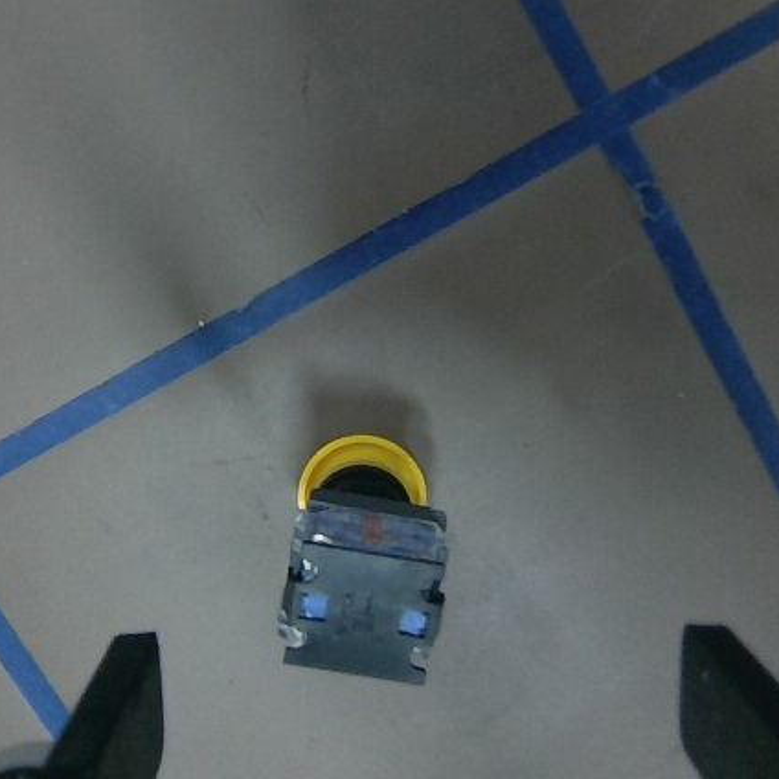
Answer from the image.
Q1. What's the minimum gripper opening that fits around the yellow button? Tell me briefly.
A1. A gripper closing on the yellow button needs an opening of about 36 millimetres.

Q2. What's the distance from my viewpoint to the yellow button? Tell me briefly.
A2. From the viewpoint of this photo, the yellow button is 197 millimetres away.

